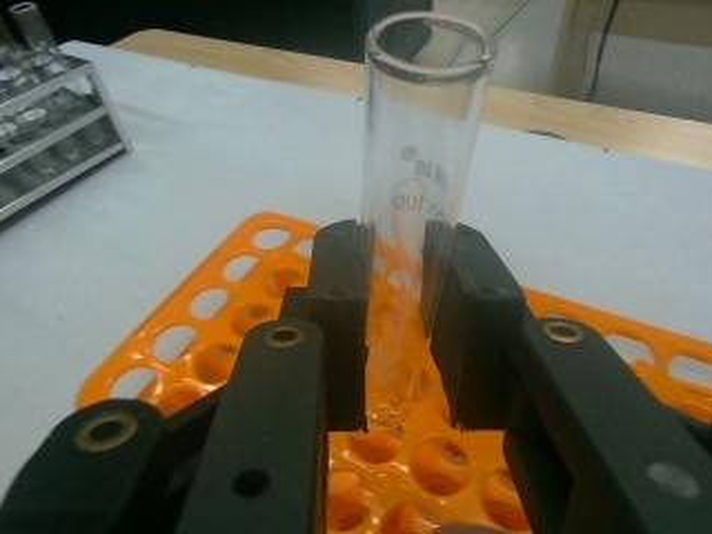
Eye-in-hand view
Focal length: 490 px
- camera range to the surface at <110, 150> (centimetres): 37.2
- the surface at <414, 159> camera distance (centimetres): 6.8
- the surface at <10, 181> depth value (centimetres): 32.5
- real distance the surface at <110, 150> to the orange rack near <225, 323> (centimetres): 25.0
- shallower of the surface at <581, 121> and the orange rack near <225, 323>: orange rack near <225, 323>
